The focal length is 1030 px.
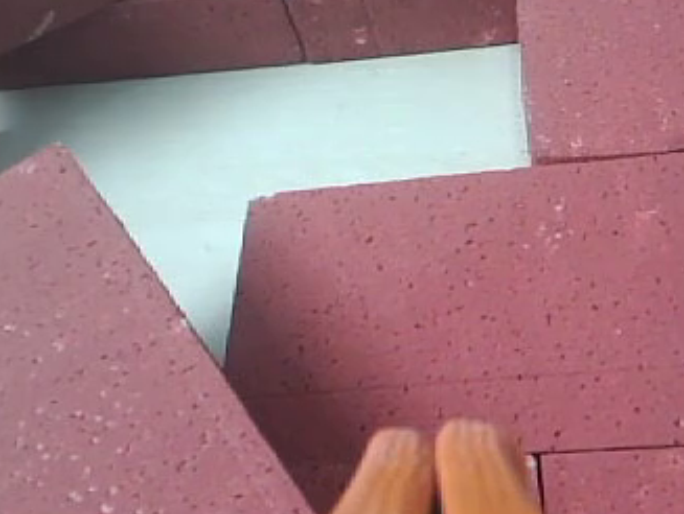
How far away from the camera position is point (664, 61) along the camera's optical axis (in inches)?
16.01

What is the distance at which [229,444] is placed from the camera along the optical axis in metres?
0.299

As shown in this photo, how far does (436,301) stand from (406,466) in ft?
0.877

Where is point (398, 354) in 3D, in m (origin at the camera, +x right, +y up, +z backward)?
(0.020, -0.034, -0.361)

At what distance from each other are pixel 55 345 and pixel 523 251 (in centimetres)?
16.2

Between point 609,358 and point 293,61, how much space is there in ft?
0.827

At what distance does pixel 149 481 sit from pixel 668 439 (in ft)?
0.518

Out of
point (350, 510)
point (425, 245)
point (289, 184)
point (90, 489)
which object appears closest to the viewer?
point (350, 510)

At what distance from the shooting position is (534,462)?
0.326 m

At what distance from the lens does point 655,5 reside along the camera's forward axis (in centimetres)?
42.4

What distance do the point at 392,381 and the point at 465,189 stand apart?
0.085 m

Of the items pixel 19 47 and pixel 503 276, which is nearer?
pixel 503 276

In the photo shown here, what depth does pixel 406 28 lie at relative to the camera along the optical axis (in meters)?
0.494

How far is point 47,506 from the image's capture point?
0.302m

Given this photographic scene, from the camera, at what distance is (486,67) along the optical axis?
49.4 cm

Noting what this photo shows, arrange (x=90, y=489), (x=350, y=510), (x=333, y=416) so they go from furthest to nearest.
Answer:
(x=333, y=416) > (x=90, y=489) > (x=350, y=510)

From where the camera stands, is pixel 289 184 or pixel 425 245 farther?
pixel 289 184

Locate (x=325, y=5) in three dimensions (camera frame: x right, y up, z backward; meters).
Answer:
(-0.008, 0.119, -0.487)

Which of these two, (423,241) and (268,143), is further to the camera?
(268,143)

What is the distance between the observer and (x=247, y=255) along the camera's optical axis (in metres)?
0.401

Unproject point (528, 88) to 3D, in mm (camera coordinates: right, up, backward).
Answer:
(76, 69, -415)

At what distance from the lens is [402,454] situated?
10.6 cm

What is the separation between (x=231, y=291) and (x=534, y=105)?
154mm
